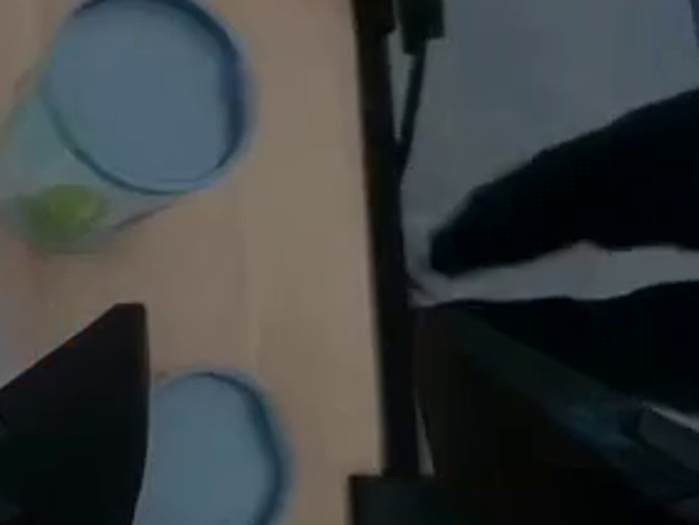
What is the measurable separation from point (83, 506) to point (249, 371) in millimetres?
248

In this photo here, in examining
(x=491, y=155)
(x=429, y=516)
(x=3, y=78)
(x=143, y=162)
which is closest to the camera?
(x=143, y=162)

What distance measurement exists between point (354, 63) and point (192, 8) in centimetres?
15.4

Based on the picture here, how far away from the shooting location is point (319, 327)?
33.9cm

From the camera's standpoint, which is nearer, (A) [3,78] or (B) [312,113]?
(A) [3,78]

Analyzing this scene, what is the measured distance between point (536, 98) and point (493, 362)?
184.6 cm

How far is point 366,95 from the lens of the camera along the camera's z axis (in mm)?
379

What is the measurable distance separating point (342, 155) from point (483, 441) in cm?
28.4

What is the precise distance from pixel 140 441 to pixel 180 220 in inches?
8.69

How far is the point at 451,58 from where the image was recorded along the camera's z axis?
1.721 metres

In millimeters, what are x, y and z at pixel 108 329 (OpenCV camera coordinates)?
(-28, 8, 92)

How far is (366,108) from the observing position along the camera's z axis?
37.8 centimetres

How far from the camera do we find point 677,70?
7.310 ft

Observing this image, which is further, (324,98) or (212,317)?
(324,98)

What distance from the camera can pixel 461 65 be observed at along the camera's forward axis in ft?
5.680

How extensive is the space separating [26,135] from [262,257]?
0.125 meters

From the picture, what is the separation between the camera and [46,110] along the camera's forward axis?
0.205 metres

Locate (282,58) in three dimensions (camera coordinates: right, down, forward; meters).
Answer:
(-0.030, -0.091, 0.354)

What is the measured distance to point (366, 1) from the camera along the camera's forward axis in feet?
1.247

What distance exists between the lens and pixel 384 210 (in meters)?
0.370

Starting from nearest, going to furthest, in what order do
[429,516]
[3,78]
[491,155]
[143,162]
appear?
[143,162] → [3,78] → [429,516] → [491,155]

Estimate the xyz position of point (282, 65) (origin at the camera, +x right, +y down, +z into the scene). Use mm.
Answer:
(-30, -87, 353)

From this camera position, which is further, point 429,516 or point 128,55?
point 429,516
